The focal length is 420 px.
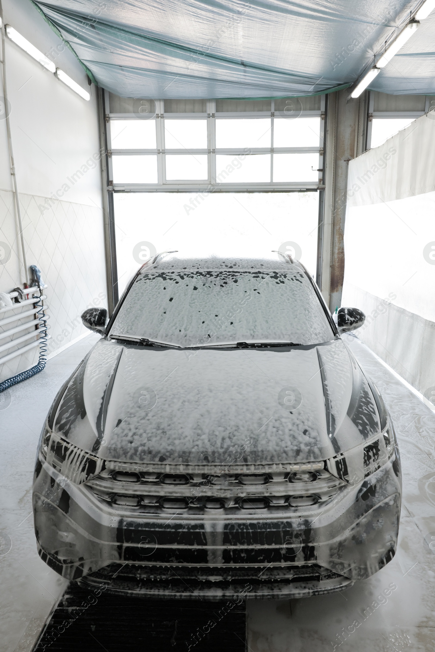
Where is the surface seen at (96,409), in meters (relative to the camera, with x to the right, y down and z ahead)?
(-0.48, 0.33, 1.64)

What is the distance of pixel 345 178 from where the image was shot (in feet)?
24.8

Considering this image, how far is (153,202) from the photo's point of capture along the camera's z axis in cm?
785

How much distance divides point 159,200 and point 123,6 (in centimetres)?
392

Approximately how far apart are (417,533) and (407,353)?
8.46ft

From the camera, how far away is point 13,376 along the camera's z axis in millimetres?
4332

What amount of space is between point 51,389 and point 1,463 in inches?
57.1

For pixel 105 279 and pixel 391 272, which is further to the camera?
pixel 105 279

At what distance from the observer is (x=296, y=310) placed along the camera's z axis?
233 cm

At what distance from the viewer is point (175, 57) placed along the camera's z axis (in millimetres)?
5273

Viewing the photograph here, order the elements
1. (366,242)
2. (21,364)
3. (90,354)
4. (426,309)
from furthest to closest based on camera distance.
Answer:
(366,242) → (21,364) → (426,309) → (90,354)

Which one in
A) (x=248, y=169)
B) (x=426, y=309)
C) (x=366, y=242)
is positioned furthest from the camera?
(x=248, y=169)

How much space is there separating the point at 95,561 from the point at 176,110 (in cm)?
753

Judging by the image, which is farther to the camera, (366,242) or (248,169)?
(248,169)

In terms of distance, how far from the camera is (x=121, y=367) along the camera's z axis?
6.26 ft

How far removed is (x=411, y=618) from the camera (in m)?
1.62

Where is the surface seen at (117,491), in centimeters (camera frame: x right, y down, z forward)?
(-33, 55, 139)

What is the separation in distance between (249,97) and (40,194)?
393 cm

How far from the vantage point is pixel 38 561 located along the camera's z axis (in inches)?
75.5

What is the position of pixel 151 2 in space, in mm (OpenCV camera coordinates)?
(-609, -3001, 3871)

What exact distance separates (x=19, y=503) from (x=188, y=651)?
4.35 ft

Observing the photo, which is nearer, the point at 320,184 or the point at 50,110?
the point at 50,110

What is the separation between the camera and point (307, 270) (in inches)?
107
